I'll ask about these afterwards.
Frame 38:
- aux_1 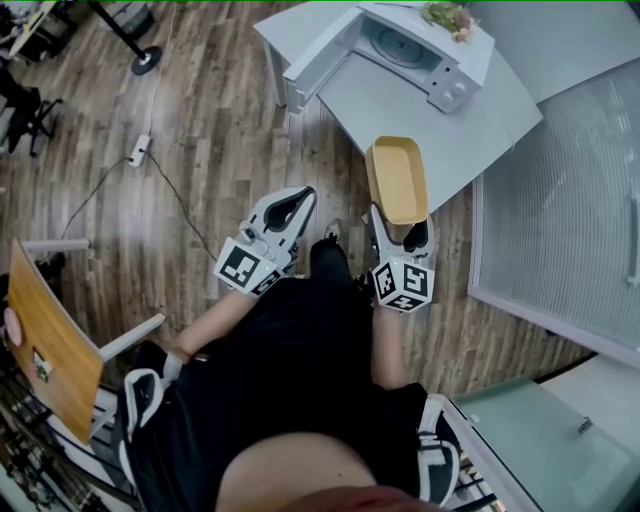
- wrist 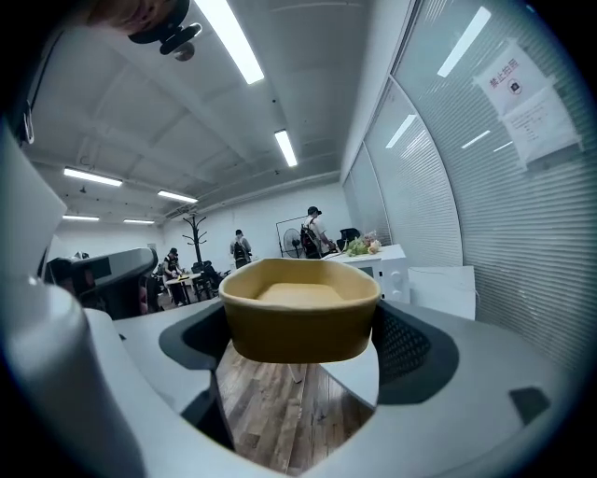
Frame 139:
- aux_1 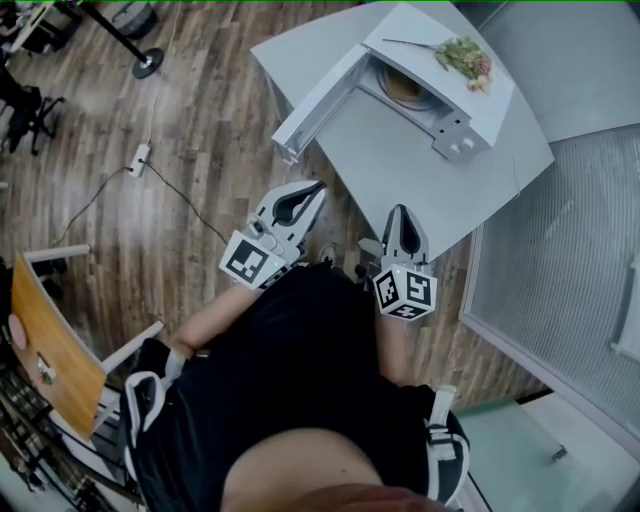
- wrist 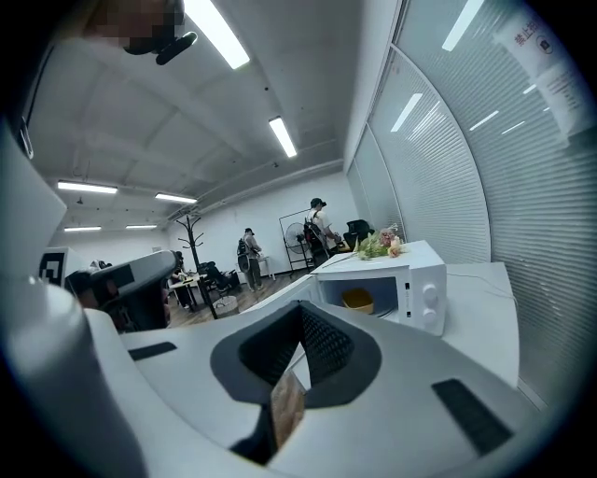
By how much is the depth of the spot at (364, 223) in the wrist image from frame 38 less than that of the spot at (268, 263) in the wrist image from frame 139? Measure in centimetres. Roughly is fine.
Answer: 162
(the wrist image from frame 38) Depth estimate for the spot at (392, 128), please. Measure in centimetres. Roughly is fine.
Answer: 117
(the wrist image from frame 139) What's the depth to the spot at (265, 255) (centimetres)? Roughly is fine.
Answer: 486
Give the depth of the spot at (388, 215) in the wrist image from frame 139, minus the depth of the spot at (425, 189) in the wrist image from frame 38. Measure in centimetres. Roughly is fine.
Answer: 111
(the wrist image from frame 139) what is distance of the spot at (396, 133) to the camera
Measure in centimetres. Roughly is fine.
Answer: 115
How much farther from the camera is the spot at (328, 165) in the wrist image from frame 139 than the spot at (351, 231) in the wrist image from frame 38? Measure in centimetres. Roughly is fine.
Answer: 152
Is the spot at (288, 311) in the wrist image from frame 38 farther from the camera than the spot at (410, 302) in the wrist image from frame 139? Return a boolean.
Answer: False
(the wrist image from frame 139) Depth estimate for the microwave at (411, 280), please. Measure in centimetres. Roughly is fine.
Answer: 36
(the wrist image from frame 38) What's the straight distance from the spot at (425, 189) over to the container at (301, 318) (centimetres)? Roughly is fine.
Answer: 162
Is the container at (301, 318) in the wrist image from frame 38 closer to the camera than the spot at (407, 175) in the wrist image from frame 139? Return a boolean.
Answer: True
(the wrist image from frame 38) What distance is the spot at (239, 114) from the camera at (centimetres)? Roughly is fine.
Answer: 233
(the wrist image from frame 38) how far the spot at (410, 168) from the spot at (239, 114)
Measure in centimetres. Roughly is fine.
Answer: 334
